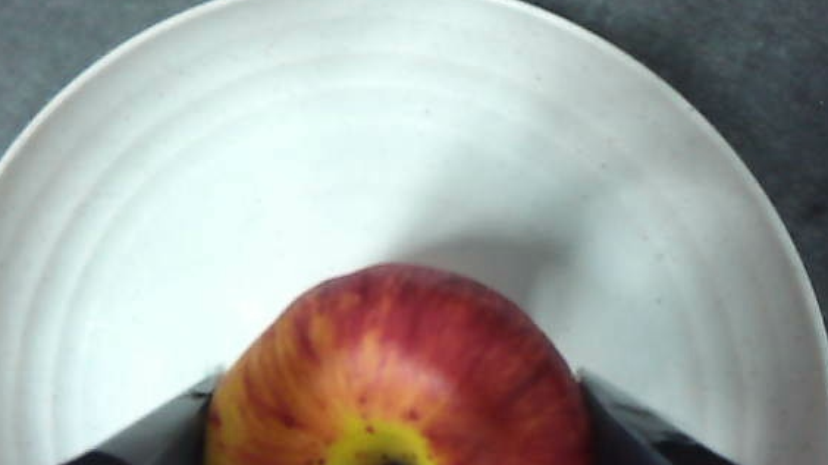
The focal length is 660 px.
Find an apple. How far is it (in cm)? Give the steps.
Position in the image: (401, 420)
Edges: (206, 440), (589, 440)
Size in the image = 589 − 206 = 383 px
Physical size ≈ 6.1 cm
Distance from the camera = focal length × physical size ÷ size in the image = 660 × 6.1 ÷ 383 = 10.5 cm
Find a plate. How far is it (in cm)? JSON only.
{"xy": [294, 134], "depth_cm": 15.8}
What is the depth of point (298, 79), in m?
0.151
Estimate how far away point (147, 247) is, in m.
0.167
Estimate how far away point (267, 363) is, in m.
0.103
